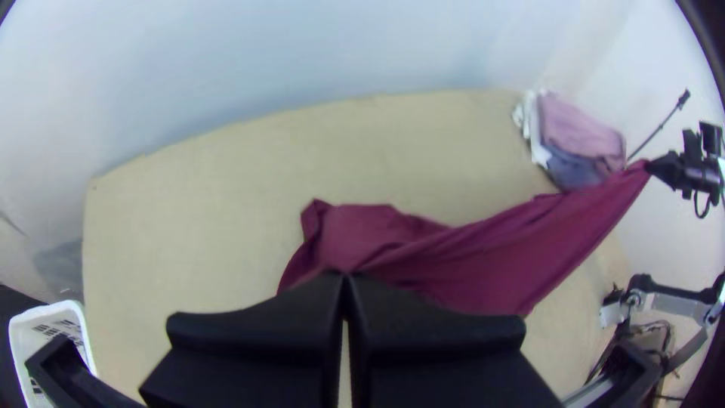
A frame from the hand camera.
Checking: how far is the spot at <227, 192> from the spot at <135, 155> in centimeters? A rough figure will do. Digits only.

24

Checking: how far is the spot at <248, 257> from the spot at <371, 30> in centimeters? A rough figure will do. Digits only.

44

Checking: how far is the spot at <172, 275> from the spot at <174, 251> in centimeters? A rough figure will do. Digits only.

3

Given the spot at <371, 30> and the spot at <248, 257>, return the one closer to the camera.

spot at <248, 257>

Of the spot at <172, 275> and the spot at <227, 192>, which sits deeper in the scene?

spot at <227, 192>

what depth is the spot at <174, 251> at
Give it in centimeters. A rough figure will do. Digits only.

31

How far away from the viewer does the spot at <135, 155> sit in centimeters? A rough figure will do. Digits only.

38

Range to the spot at <181, 158> in centimeters? A rough figure will do. Digits only.

38

